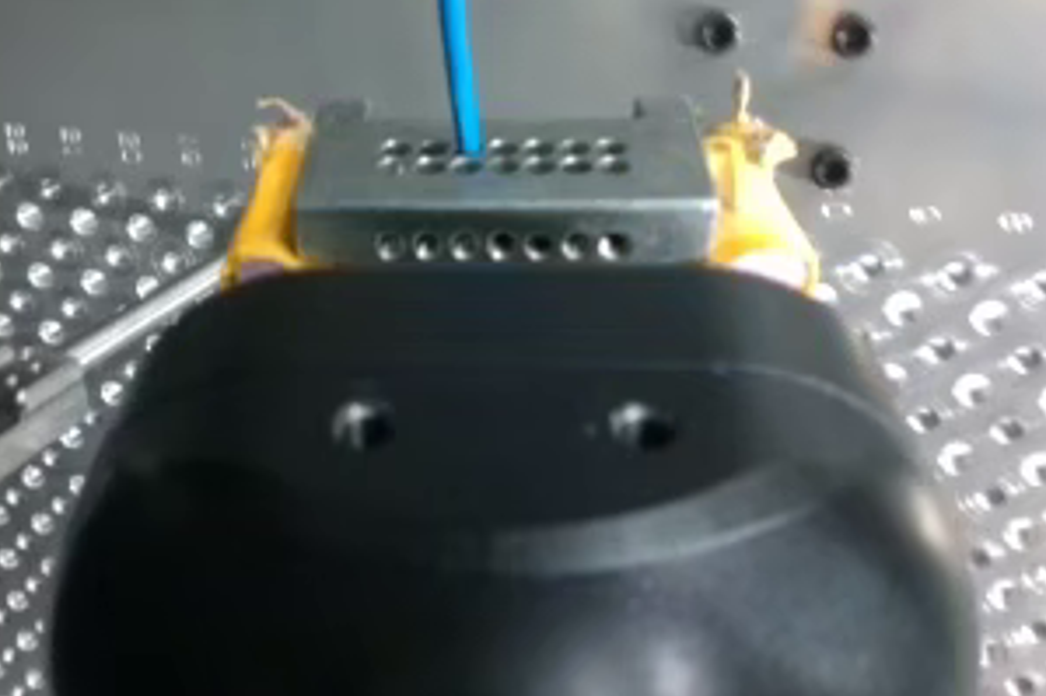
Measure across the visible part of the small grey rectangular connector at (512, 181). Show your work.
True size ≈ 5.7 cm
Opposite edges: (301, 184), (711, 179)
Apparent size = √((711 − 301)² + (184 − 179)²) = 410 px
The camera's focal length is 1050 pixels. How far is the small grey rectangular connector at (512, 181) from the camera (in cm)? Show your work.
Depth = focal length × true size / apparent size = 1050 × 5.7 / 410 = 14.6 cm
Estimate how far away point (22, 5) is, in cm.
30.3
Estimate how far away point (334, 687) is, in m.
0.080
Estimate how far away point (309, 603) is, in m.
0.081
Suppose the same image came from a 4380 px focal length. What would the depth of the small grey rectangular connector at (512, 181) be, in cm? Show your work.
Depth = focal length × true size / apparent size = 4380 × 5.7 / 410 = 60.9 cm
